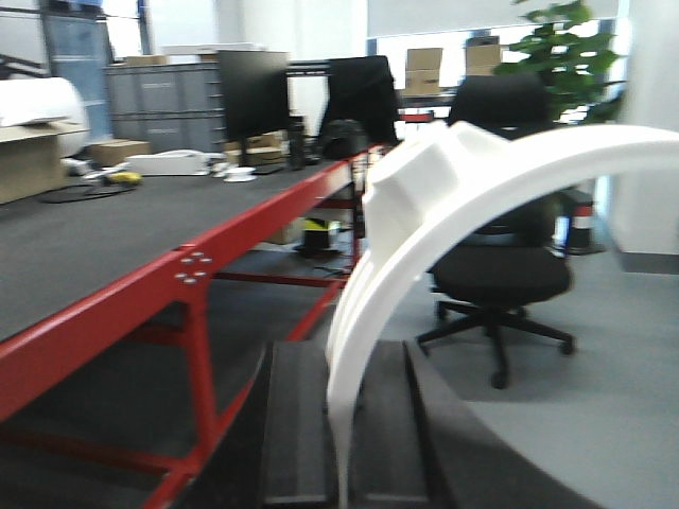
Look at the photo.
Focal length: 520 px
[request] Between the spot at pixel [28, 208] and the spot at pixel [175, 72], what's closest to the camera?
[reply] the spot at pixel [28, 208]
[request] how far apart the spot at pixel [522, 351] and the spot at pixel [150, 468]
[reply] 4.6 feet
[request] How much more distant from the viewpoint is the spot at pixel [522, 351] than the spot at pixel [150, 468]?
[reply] 1.9 feet
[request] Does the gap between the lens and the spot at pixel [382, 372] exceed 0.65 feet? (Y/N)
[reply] N
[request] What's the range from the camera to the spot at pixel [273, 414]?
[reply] 0.3 feet
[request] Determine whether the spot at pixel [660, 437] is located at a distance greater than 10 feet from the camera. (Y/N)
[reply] N
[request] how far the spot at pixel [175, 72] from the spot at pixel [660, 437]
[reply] 7.5 feet
